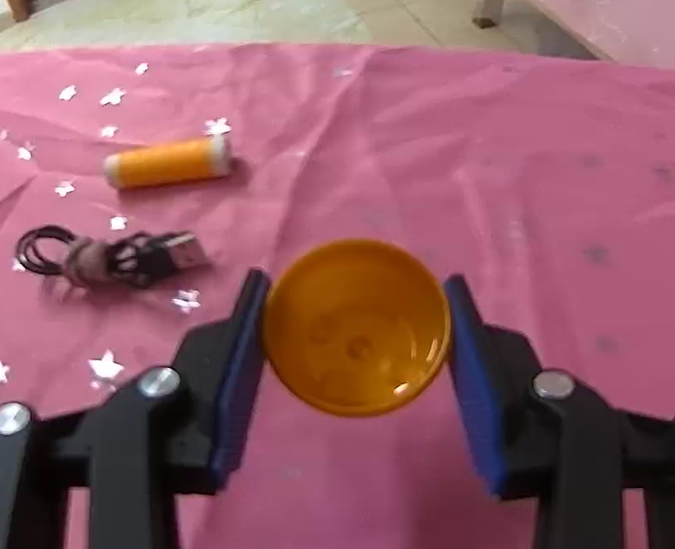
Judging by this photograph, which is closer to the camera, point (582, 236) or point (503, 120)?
point (582, 236)

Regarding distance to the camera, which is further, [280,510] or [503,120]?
[503,120]

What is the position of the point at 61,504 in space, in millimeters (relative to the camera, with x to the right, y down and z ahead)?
(-47, 43, 72)

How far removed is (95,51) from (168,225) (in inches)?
6.97

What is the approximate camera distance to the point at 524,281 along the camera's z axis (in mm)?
178

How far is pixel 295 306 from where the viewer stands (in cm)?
11.6

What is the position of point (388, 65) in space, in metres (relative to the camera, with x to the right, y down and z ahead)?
(0.027, -0.110, 0.250)

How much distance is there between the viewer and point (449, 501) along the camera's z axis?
14.0 centimetres

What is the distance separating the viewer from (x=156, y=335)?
0.585ft

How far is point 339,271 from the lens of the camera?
0.117 metres

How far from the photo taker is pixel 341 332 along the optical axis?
0.374 ft

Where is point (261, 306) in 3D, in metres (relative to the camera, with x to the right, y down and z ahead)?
(-0.017, 0.007, 0.111)

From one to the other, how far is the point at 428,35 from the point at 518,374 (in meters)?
1.681

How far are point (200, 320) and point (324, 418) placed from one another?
0.190ft

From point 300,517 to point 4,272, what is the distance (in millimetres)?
167

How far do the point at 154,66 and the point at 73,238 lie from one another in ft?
0.444

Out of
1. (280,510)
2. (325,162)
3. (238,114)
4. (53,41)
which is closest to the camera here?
(280,510)

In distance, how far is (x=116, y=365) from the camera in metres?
0.172

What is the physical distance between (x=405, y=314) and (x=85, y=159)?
199mm

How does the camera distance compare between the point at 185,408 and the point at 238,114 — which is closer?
the point at 185,408

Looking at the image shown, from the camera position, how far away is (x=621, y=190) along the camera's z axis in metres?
0.194

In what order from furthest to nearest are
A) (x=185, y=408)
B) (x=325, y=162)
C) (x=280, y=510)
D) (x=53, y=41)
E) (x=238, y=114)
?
1. (x=53, y=41)
2. (x=238, y=114)
3. (x=325, y=162)
4. (x=280, y=510)
5. (x=185, y=408)

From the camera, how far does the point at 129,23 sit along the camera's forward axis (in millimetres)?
1785
